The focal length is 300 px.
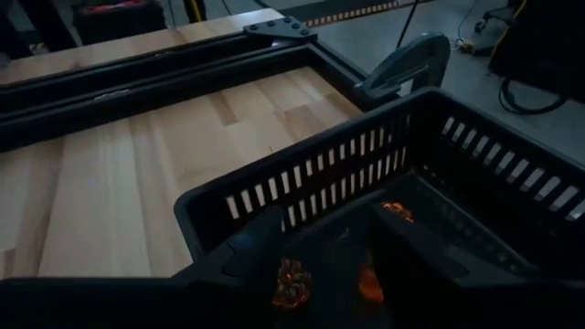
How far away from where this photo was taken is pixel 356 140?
15.8 cm

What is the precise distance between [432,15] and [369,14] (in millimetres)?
521

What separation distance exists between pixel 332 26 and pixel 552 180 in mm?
2597

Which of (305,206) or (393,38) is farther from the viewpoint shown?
(393,38)

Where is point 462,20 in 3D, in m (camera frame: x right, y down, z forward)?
(1.336, -1.174, 2.377)

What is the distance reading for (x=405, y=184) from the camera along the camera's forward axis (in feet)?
0.627

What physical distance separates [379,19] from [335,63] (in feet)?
8.568

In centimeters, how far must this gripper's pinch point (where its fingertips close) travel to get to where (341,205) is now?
7.0

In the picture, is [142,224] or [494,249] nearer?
[494,249]

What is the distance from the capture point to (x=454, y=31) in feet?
7.372

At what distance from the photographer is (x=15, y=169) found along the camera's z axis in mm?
214

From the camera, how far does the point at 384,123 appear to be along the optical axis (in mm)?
164

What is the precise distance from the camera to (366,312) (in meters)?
0.138

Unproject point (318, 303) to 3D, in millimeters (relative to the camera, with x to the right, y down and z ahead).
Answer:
(11, 65, 141)

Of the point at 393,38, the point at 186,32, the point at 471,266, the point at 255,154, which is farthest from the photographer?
the point at 393,38

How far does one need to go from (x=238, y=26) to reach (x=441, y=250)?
15.21 inches

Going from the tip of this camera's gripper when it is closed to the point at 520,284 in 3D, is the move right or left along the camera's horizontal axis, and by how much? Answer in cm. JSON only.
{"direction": "right", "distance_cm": 2.2}

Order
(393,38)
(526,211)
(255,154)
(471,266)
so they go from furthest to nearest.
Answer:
(393,38)
(255,154)
(526,211)
(471,266)

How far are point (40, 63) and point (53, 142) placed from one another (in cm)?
16.6

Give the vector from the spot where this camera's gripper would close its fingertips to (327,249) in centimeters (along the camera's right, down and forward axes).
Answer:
(0.6, 2.7, 5.1)

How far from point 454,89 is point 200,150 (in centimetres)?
185.7

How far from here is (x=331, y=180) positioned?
0.535ft

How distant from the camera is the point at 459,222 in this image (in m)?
0.170

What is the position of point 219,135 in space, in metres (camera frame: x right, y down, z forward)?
(-0.060, -0.024, 0.235)

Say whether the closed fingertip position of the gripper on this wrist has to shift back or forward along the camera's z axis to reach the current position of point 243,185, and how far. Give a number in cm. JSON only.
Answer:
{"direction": "forward", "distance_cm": 2.4}

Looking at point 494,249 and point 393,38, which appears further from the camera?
point 393,38

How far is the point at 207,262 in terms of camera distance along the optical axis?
0.064m
